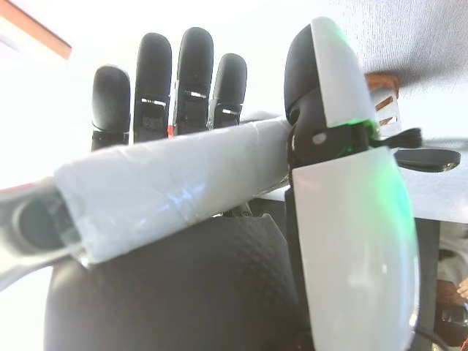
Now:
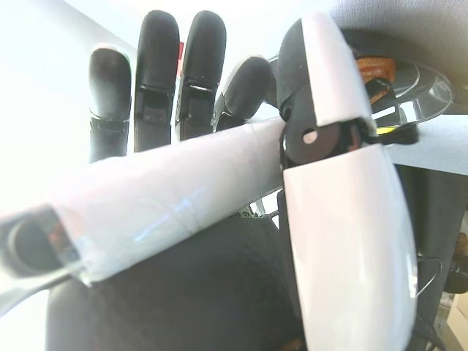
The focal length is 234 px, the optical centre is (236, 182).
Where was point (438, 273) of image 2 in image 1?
[425, 324]
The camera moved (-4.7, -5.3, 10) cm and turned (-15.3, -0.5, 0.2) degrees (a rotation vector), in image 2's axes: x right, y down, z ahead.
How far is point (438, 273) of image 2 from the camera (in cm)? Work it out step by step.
Match in image 1: (425, 324)
Lens distortion: too large to triangulate
Depth ≈ 88.3 cm
